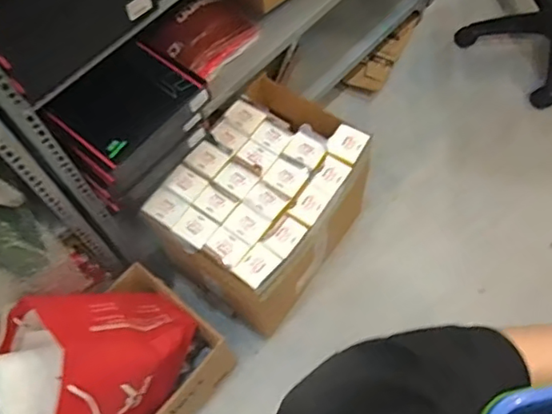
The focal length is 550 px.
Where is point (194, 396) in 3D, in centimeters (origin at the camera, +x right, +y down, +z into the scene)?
(-17.2, 39.8, 114.6)

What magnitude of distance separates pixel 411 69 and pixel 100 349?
1192 mm

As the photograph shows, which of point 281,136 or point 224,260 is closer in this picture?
point 224,260

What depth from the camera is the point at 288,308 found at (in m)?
1.35

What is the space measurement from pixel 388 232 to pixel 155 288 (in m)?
0.59

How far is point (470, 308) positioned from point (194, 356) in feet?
2.27

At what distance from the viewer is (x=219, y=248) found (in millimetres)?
1057

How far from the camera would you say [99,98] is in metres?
0.89

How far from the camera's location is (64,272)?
1.00m

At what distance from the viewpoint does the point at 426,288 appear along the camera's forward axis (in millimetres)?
1387

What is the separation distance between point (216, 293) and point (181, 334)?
0.28 meters

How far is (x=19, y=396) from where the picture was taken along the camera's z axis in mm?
899

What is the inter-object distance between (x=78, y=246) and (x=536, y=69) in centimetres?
138.1

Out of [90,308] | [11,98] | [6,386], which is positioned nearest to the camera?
[11,98]

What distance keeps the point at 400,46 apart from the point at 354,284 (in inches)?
30.24

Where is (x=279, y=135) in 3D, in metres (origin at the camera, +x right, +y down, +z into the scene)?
(0.008, -0.150, 1.147)

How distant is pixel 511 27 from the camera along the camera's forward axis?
1.66 metres

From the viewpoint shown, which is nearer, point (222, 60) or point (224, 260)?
point (224, 260)

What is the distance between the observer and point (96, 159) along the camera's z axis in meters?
0.91

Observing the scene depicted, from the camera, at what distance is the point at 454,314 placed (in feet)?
4.53

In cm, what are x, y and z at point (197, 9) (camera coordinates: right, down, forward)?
(-16.7, -41.7, 115.8)

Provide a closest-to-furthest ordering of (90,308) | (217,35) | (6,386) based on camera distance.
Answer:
(6,386) < (90,308) < (217,35)

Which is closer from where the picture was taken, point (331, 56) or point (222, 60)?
point (222, 60)
